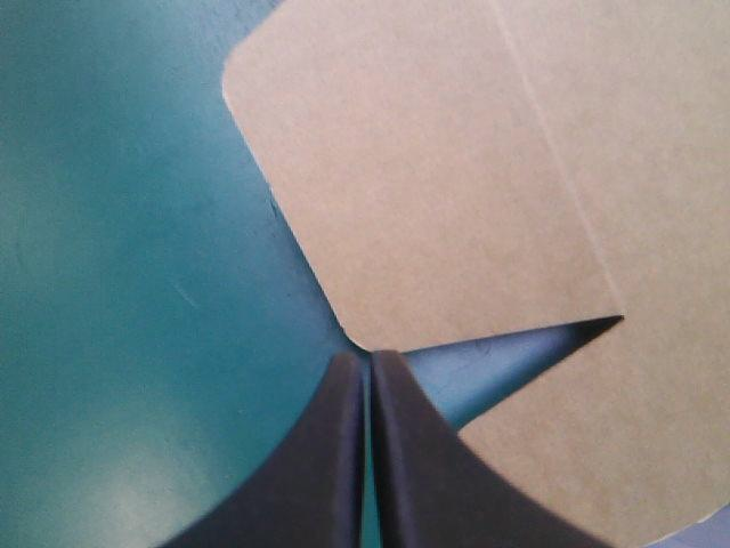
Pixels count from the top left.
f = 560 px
Prompt: Give me the depth of the surface at (83,321). Give it in mm.
Response: 242

Prompt: The surface at (213,180) is how far from the camera, in mm?
Response: 256

Prompt: What is the depth value of the surface at (178,424), in mm?
Response: 233

Prompt: Depth estimate for the surface at (290,244), please. Give it in mm.
Response: 250

